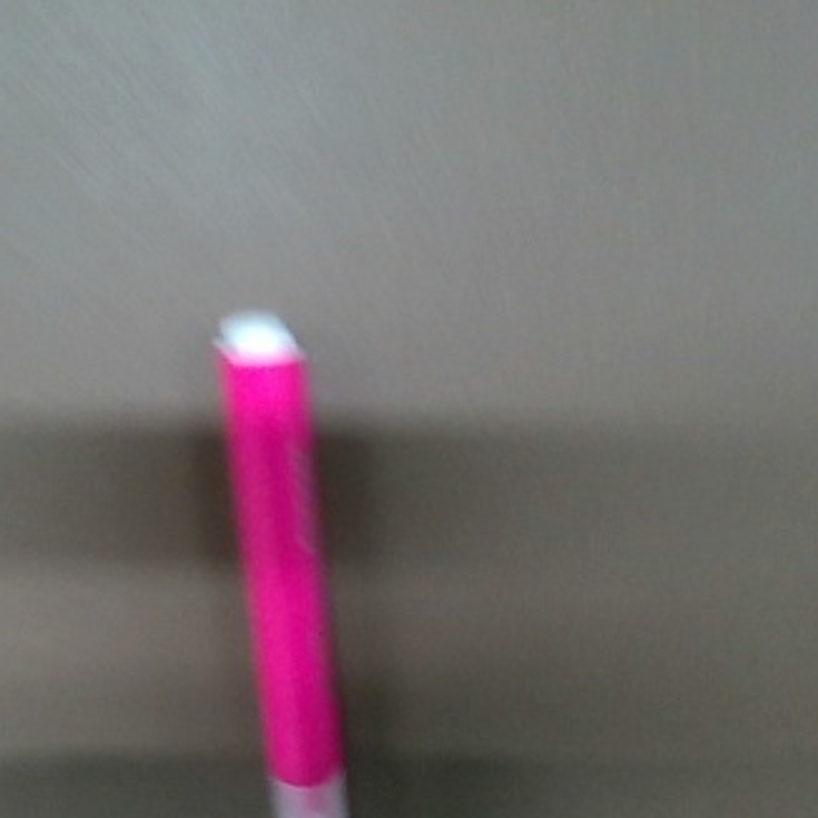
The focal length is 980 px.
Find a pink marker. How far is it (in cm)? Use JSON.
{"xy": [267, 427], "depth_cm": 18.9}
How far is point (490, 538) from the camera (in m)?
0.211
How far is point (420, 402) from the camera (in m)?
0.203
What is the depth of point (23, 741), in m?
0.217
